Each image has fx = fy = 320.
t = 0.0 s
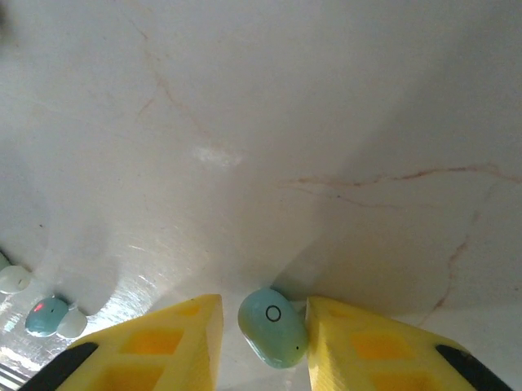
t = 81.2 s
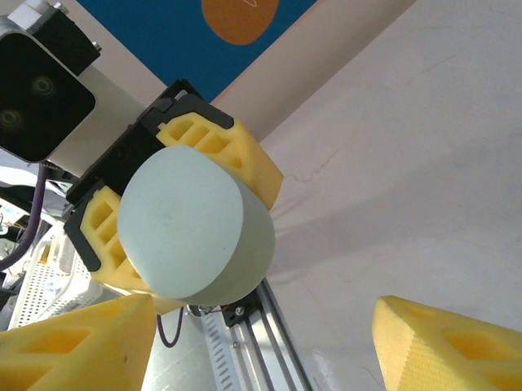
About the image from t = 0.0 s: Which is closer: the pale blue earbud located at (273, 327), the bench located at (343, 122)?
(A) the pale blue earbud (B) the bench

(B)

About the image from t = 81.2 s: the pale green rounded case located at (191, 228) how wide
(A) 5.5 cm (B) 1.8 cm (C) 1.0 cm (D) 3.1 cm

(A)

